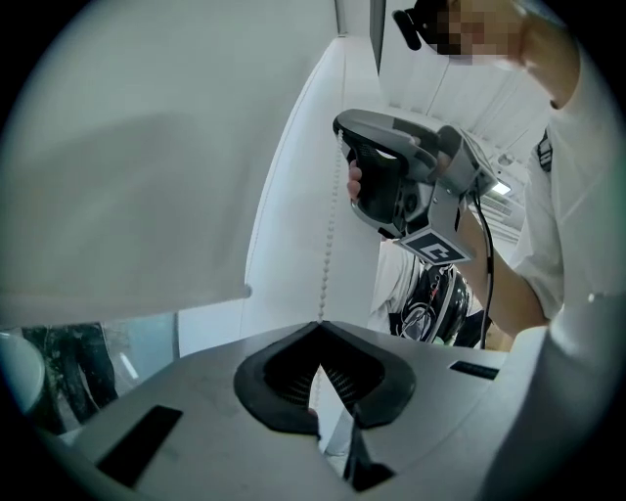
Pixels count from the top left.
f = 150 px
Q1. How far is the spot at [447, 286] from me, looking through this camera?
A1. 17.1 inches

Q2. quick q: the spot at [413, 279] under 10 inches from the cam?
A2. Nope

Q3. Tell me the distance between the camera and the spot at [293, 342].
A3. 2.8 inches

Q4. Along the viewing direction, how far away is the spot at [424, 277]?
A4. 19.7 inches

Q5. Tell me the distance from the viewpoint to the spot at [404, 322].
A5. 19.6 inches

